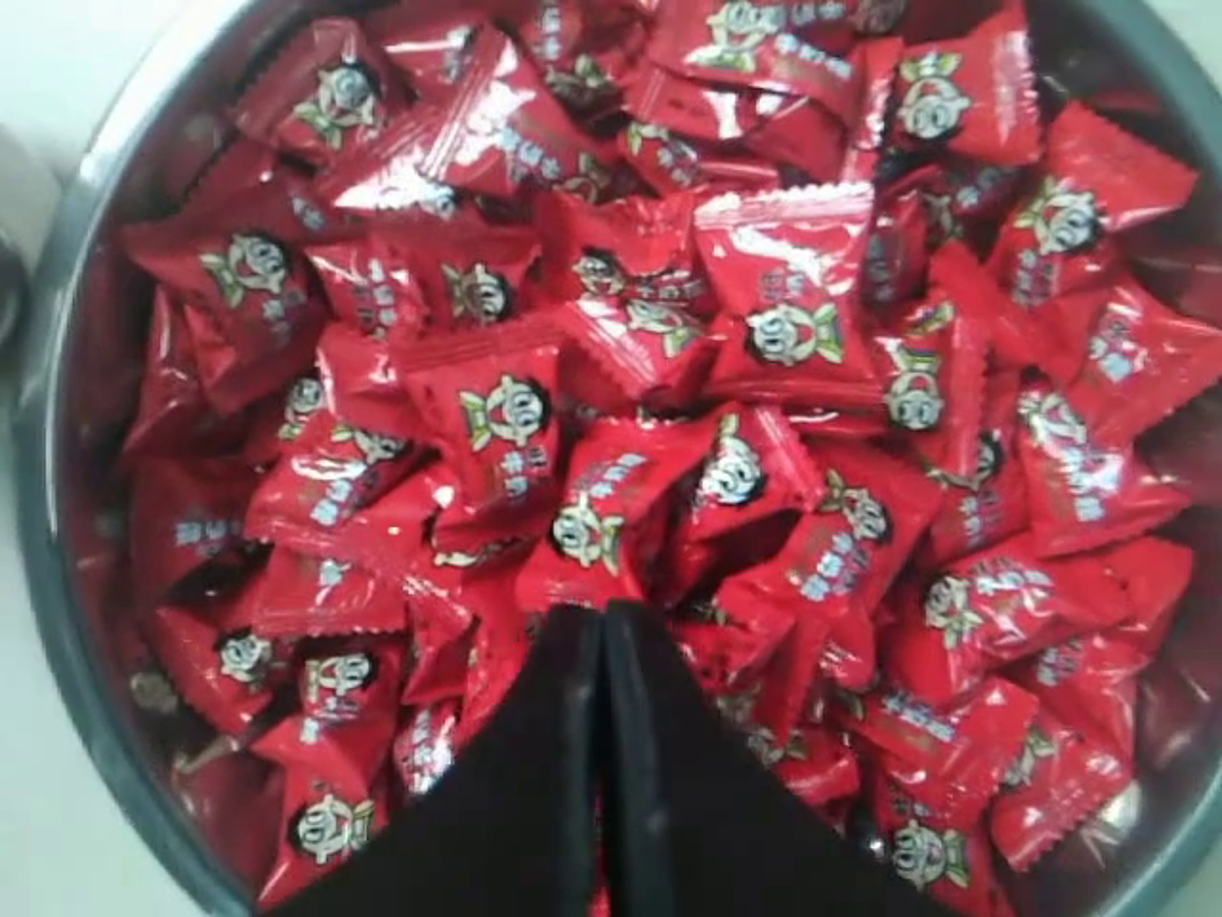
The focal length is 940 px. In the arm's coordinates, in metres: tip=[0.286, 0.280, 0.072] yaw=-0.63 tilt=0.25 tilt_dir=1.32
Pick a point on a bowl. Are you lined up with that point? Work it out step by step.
Bowl: pixel (1104, 52)
Spot straight below the gripper: (622, 575)
Offset right in the picture: about 0.080 m
Offset up in the picture: about 0.091 m
Picture right, in the arm's axes = (cos(yaw), sin(yaw)) = (cos(-0.63), sin(-0.63)) = (0.808, -0.589)
Picture up, in the arm's axes = (-sin(yaw), cos(yaw)) = (0.589, 0.808)
Move = offset right * picture right + offset up * picture up = 0.080 * (0.808, -0.589) + 0.091 * (0.589, 0.808) = (0.118, 0.026) m
Goal = tip + move = (0.286, 0.280) + (0.118, 0.026) = (0.404, 0.306) m
Distance to move = sqrt(0.118^2 + 0.026^2) = 0.121 m
Lined up (within 0.02 m)? 0.121 >= 0.02, so no
